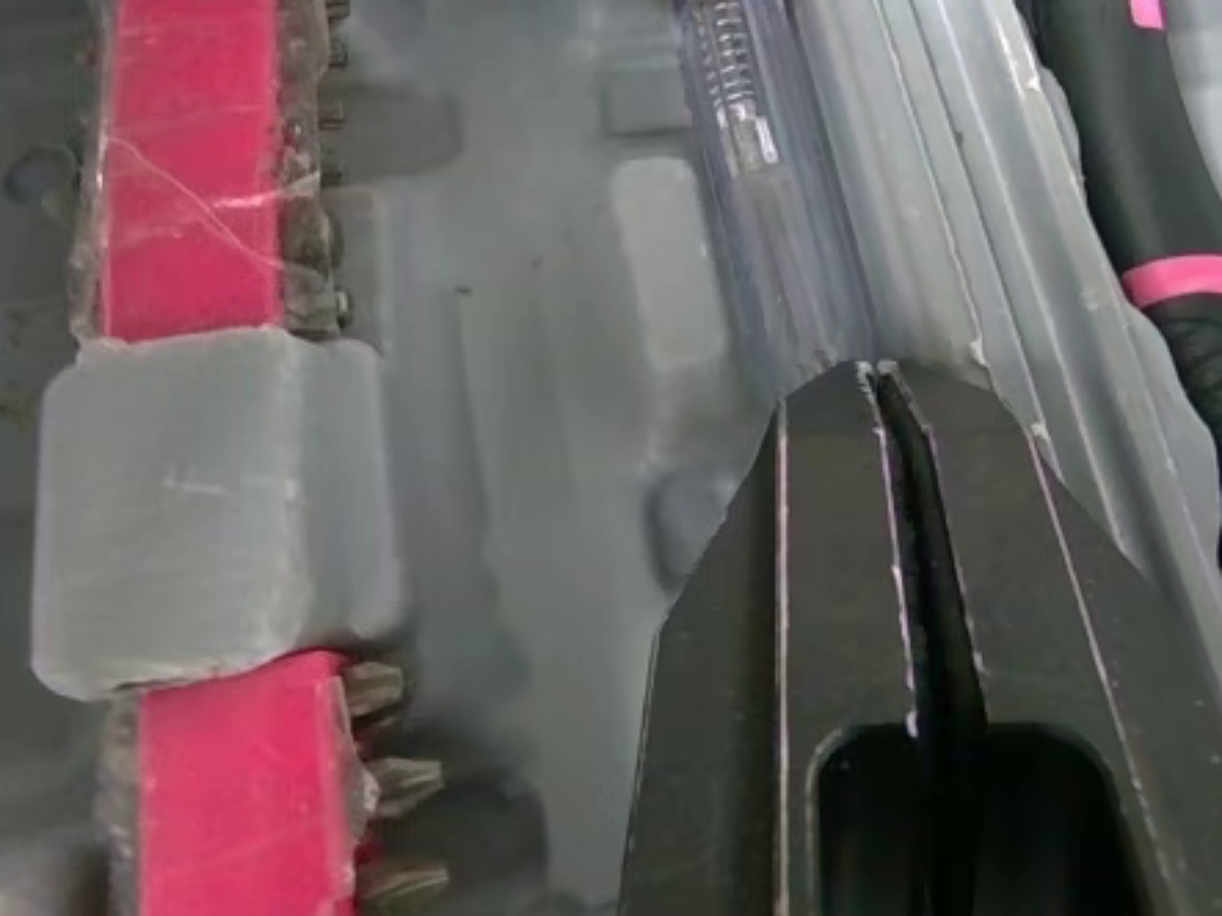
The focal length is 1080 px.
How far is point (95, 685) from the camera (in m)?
0.087
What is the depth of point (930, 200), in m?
0.109
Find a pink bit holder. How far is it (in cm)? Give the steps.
Pixel: (199, 147)
Edge pixels: (103, 147), (288, 147)
Span in the image = 288 − 103 = 185 px
True span ≈ 1.8 cm
Distance from the camera = focal length × true span ÷ span in the image = 1080 × 1.8 ÷ 185 = 10.5 cm
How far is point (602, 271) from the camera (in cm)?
11.8
